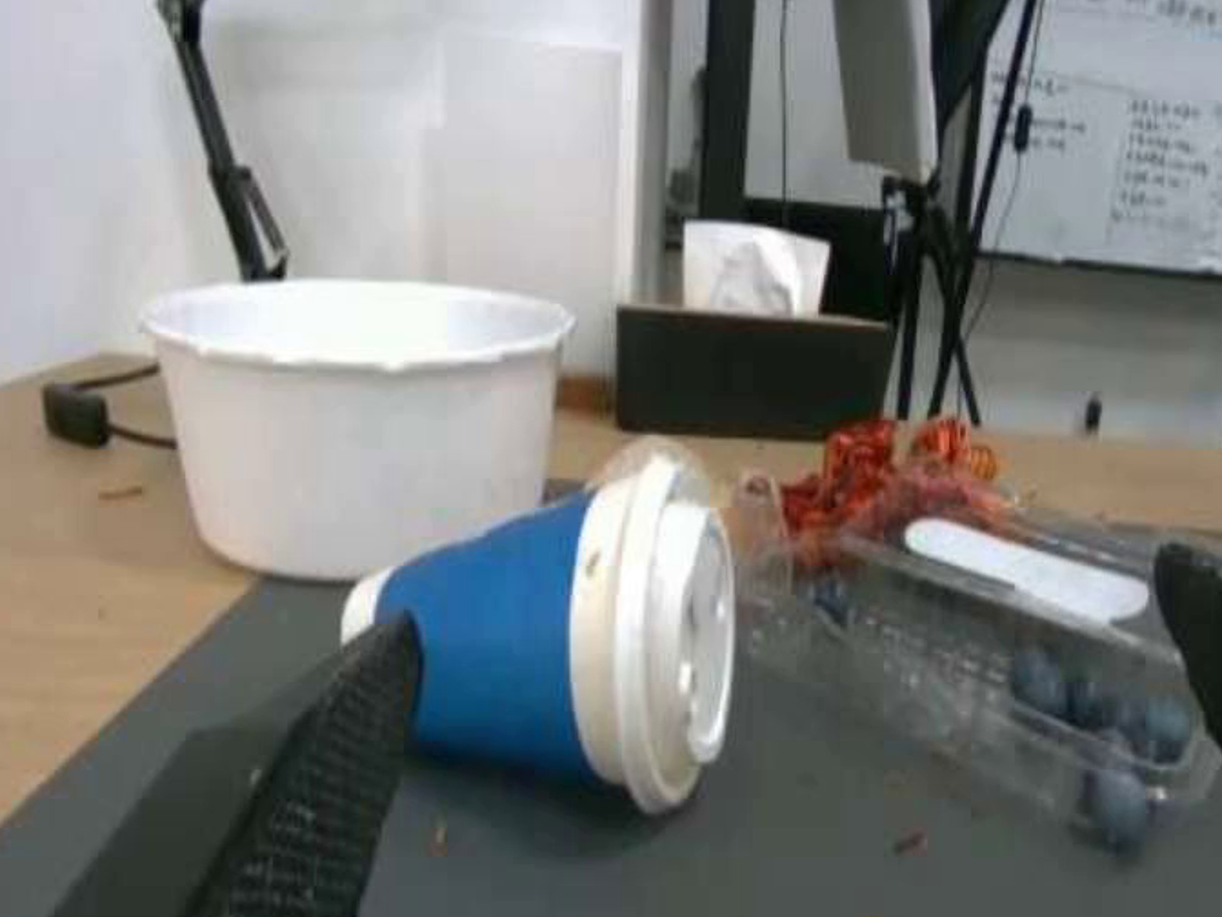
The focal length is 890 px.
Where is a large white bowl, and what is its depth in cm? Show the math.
Location: (360, 419)
Opposite edges: (175, 429), (550, 429)
Apparent size = 550 - 175 = 375 px
Actual size ≈ 18.1 cm
Depth = focal length · actual size / apparent size = 890 · 18.1 / 375 = 43.0 cm
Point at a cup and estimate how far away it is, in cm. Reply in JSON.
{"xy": [579, 624], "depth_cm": 25.9}
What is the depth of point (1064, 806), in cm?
30.5
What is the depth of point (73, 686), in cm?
35.2
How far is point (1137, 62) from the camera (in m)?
2.434
